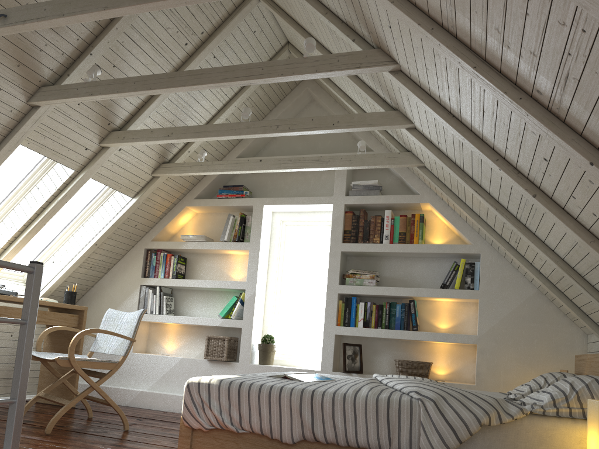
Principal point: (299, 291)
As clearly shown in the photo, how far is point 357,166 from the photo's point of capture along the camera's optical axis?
3.52 metres

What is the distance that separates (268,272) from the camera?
444 cm

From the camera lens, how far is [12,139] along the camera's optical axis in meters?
3.02

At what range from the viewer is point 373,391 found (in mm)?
2080

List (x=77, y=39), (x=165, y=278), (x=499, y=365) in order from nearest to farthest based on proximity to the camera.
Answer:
(x=77, y=39) → (x=499, y=365) → (x=165, y=278)

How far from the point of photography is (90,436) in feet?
9.92

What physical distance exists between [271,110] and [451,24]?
2991 millimetres

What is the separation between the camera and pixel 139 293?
4595 millimetres

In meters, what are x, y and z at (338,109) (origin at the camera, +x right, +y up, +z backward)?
(0.32, 1.49, -4.20)

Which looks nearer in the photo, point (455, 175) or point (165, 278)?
point (455, 175)

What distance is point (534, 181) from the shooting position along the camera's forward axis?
203 cm

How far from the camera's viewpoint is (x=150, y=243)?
4626 mm

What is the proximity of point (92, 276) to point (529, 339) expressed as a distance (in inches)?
144

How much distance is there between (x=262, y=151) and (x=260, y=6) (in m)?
1.34

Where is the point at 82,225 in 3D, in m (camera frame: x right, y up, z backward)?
(-1.80, 0.55, -4.28)

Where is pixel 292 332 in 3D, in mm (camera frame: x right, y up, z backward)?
(-63, -356, -4465)

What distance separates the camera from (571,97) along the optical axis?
1.35 meters

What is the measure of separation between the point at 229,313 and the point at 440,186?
2.03 meters

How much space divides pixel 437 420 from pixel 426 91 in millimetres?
1394

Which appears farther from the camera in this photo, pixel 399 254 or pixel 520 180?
pixel 399 254

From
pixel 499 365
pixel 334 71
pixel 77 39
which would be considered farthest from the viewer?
pixel 499 365

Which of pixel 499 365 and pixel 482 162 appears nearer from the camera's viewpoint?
pixel 482 162

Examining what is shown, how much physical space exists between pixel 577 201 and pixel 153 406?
356cm
